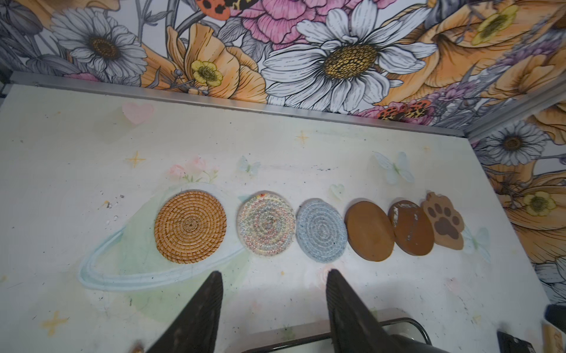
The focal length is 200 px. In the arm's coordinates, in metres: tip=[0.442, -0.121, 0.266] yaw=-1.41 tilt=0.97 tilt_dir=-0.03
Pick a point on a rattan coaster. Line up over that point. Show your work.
Rattan coaster: at (191, 217)
Where the gripper would land: (233, 281)
Gap right in the image ≈ -0.075 m
Gap up in the image ≈ 0.088 m
Image right, in the arm's axes = (cos(yaw), sin(yaw)) = (cos(-1.41), sin(-1.41)) = (0.160, -0.987)
Image up, in the arm's axes = (-sin(yaw), cos(yaw)) = (0.987, 0.160)
Move = gap right · image right + gap up · image up = -0.075 · (0.160, -0.987) + 0.088 · (0.987, 0.160) = (0.075, 0.088) m
Target = tip + move = (0.442, -0.121) + (0.075, 0.088) = (0.517, -0.033) m
Length of the move = √(0.075² + 0.088²) = 0.116 m
Lined up before moving (within 0.02 m)? 0.116 ≥ 0.02, so no
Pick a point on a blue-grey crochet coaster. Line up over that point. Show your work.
Blue-grey crochet coaster: at (321, 227)
Where the gripper would land: (233, 281)
Gap right in the image ≈ 0.157 m
Gap up in the image ≈ 0.084 m
Image right, in the arm's axes = (cos(yaw), sin(yaw)) = (cos(-1.41), sin(-1.41)) = (0.160, -0.987)
Image up, in the arm's axes = (-sin(yaw), cos(yaw)) = (0.987, 0.160)
Move = gap right · image right + gap up · image up = 0.157 · (0.160, -0.987) + 0.084 · (0.987, 0.160) = (0.108, -0.142) m
Target = tip + move = (0.442, -0.121) + (0.108, -0.142) = (0.550, -0.263) m
Length of the move = √(0.108² + (-0.142)²) = 0.178 m
Lined up before moving (within 0.02 m)? 0.178 ≥ 0.02, so no
